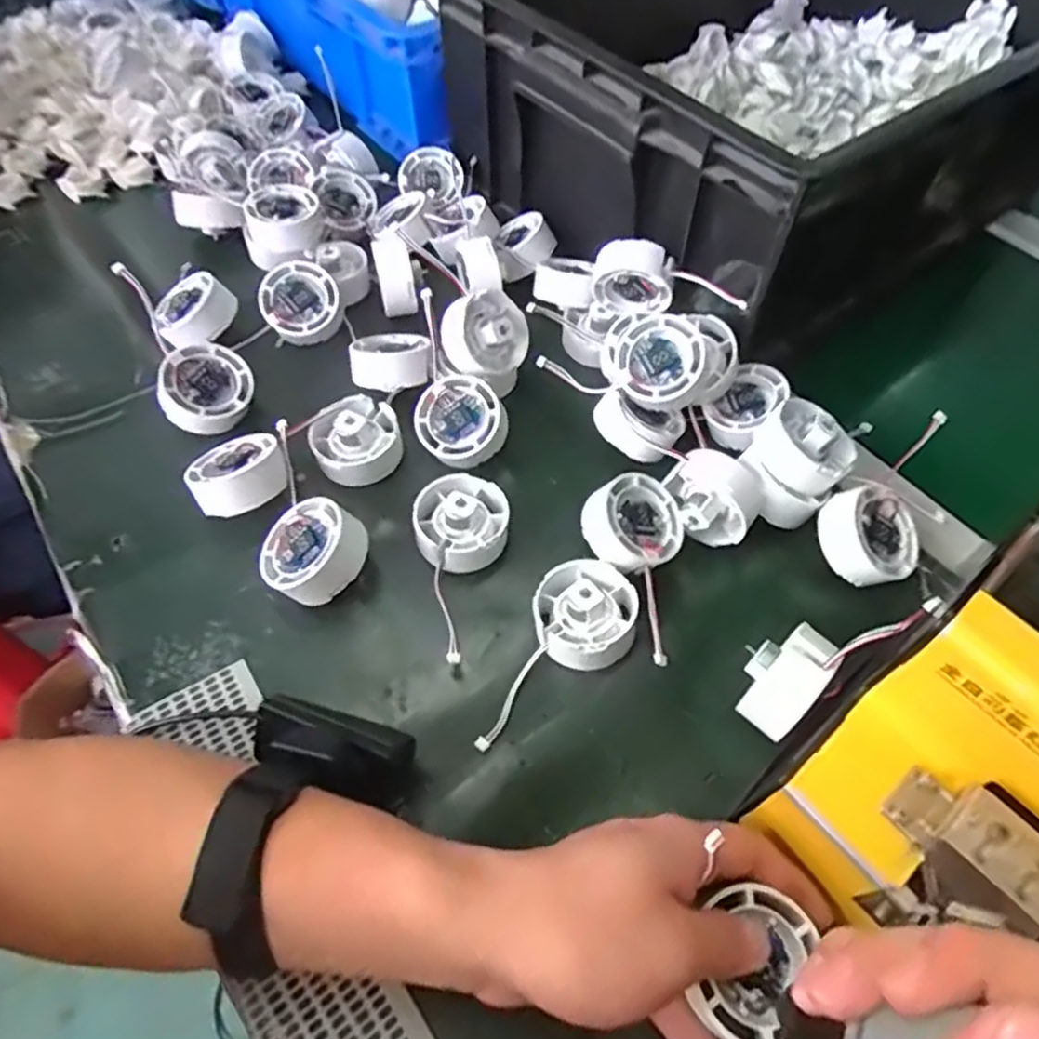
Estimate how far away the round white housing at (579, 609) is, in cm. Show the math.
Edges: (586, 559), (586, 672)
Actual size ≈ 6.0 cm
Apparent size = 672 - 559 = 113 px
Focal length ≈ 700 px
Distance = focal length · actual size / apparent size = 700 · 6.0 / 113 = 37.2 cm
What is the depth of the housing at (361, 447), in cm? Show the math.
Edges: (307, 441), (403, 441)
Actual size ≈ 6.1 cm
Apparent size = 403 - 307 = 96 px
Distance = focal length · actual size / apparent size = 700 · 6.1 / 96 = 44.5 cm
